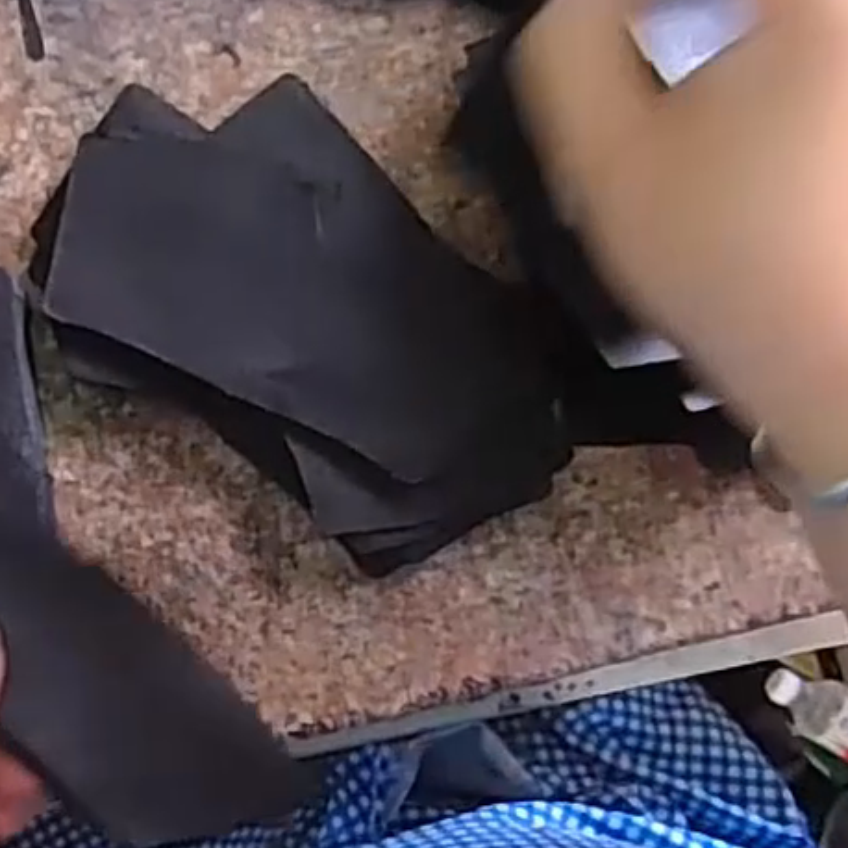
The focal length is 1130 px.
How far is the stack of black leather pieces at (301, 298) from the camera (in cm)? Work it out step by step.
Endpoints: (124, 91), (528, 505)
Real size ≈ 19.4 cm
Size in the image = √((528 - 124)² + (505 - 91)²) = 578 px
Distance from the camera = focal length · real size / size in the image = 1130 · 19.4 / 578 = 37.9 cm
